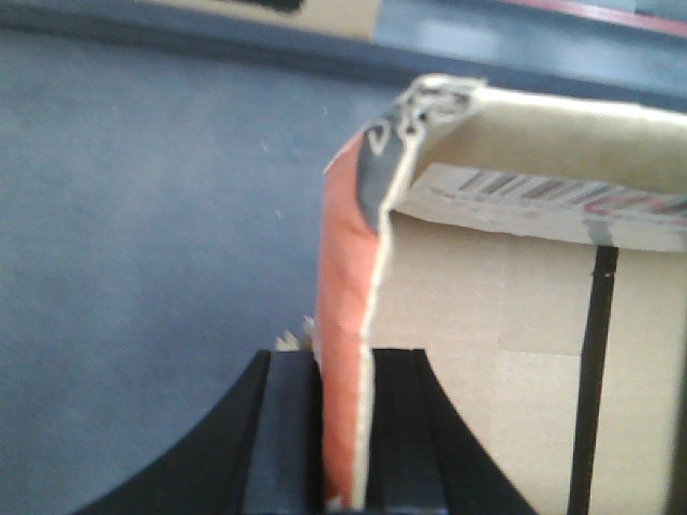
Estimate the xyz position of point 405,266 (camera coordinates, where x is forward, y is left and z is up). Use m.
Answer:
(0.194, -0.027, -0.012)

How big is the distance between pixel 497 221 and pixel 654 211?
0.051 metres

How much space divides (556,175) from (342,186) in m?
0.042

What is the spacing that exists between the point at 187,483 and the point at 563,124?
74 mm

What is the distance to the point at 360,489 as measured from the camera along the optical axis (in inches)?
2.80

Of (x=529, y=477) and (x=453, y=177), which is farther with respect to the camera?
(x=529, y=477)

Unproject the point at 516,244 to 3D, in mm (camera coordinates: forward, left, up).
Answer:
(207, -72, -4)

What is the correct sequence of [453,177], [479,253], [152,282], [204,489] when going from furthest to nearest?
[152,282]
[479,253]
[453,177]
[204,489]

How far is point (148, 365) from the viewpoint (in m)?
0.493

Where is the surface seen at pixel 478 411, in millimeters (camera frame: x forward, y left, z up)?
(203, -56, -68)

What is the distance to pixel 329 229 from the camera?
9.5 centimetres

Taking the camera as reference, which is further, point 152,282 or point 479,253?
point 152,282

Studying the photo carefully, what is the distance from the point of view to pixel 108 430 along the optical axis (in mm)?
463

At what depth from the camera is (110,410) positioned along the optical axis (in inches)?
18.50

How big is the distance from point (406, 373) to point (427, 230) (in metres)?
0.108

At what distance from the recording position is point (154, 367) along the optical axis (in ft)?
1.617

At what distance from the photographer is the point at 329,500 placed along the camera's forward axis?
7.6 cm

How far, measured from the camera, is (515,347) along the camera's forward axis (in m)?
0.207

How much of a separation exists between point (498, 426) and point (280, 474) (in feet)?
0.512

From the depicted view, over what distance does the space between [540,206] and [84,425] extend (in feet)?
1.512

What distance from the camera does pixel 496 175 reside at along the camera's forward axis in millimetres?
103

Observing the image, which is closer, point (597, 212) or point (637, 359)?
point (597, 212)

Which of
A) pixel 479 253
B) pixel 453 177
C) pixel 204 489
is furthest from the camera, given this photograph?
pixel 479 253
